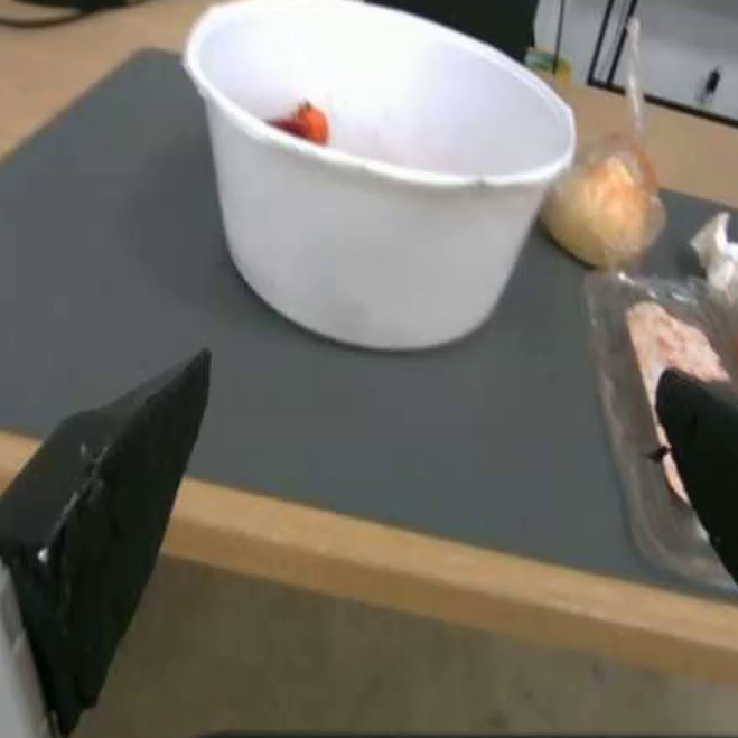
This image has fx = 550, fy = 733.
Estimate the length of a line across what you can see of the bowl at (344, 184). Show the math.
Actual size ≈ 20.8 cm
Edge pixels: (290, 320), (413, 16)
Apparent size = √((413 − 290)² + (320 − 16)²) = 328 px
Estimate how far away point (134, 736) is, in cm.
87.5
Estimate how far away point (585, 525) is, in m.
0.264
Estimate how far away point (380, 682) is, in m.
0.997
